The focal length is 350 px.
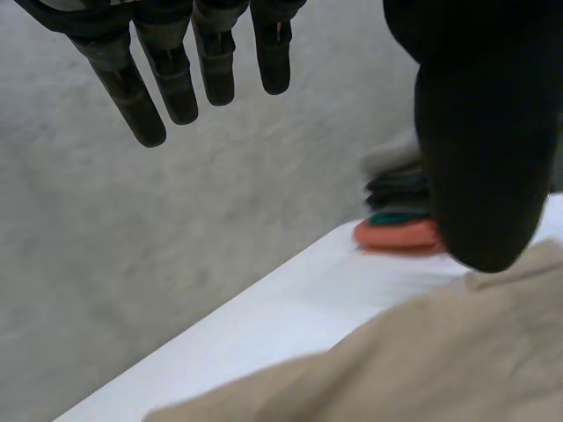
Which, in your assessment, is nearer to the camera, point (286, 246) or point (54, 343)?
point (54, 343)

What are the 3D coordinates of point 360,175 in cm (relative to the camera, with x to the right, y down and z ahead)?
(23.2, -11.5, 103.0)

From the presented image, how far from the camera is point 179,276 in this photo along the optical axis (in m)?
0.665

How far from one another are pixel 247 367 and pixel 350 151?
0.731m

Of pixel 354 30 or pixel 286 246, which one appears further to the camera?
pixel 354 30

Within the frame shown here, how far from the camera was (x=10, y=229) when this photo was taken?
1.681ft

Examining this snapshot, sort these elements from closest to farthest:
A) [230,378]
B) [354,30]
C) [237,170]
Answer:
1. [230,378]
2. [237,170]
3. [354,30]

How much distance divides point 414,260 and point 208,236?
39.8 centimetres

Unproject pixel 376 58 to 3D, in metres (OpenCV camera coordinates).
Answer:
(0.310, -0.516, 1.138)

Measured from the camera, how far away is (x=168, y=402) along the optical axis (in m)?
0.437

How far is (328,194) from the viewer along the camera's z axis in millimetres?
939

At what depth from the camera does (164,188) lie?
66.3 centimetres

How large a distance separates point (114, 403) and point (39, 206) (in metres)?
0.321

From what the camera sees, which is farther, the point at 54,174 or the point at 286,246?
the point at 286,246

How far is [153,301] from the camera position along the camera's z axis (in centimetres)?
63.0

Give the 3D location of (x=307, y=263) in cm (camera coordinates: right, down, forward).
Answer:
(5.4, 10.7, 74.7)

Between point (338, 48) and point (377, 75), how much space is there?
0.189m

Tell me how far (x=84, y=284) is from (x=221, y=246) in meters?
0.258

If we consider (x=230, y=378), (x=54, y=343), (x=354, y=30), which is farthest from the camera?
(x=354, y=30)

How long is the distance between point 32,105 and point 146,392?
18.75 inches

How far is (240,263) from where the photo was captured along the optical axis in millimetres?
750

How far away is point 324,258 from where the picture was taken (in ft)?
2.412

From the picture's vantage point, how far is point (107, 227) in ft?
1.953
